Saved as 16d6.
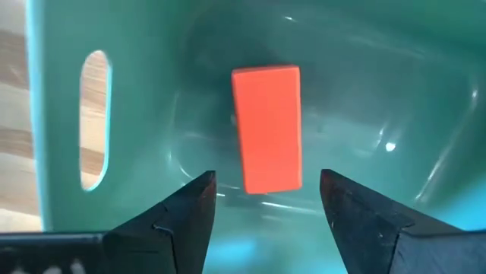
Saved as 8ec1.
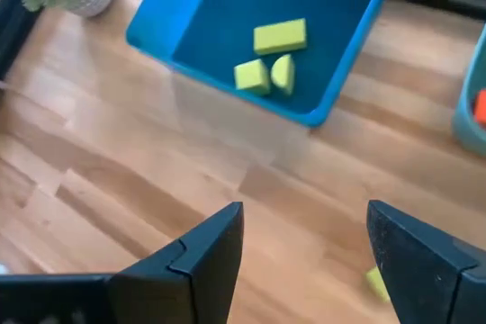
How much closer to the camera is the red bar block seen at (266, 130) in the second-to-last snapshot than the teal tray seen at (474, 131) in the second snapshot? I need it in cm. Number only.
9.6
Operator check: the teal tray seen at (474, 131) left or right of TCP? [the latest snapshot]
right
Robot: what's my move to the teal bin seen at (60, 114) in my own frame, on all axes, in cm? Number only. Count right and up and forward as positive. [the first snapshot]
-6.1, 3.8, -3.2
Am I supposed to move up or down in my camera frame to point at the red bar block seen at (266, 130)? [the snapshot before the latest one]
up
